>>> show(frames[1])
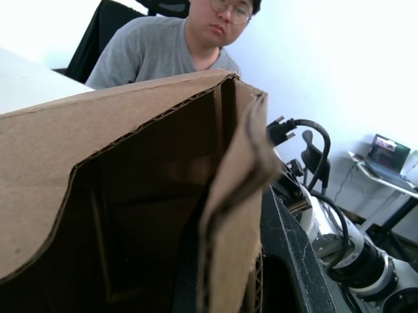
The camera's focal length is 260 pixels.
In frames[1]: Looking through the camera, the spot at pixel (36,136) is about 61mm away.
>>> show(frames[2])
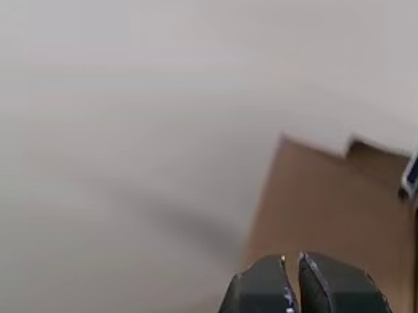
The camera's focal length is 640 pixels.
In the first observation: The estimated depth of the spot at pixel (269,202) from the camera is 77mm.
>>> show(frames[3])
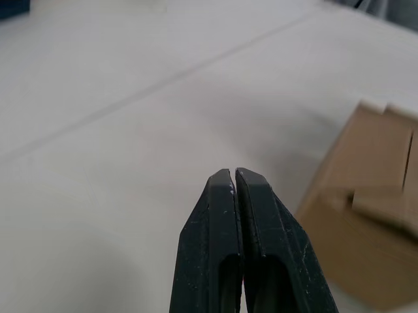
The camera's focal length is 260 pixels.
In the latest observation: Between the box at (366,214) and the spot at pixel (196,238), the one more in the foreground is the spot at pixel (196,238).
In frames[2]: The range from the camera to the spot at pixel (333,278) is 79mm.
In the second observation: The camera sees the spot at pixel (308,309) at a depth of 80mm.
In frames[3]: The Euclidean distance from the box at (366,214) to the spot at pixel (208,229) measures 77mm.
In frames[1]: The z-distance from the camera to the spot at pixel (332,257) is 289mm.
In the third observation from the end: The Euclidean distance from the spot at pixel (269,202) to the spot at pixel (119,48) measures 873mm.
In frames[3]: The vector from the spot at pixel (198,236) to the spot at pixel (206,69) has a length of 283mm.
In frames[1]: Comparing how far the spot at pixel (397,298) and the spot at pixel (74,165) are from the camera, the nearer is the spot at pixel (74,165).
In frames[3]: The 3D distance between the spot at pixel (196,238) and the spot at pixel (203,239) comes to 2mm.
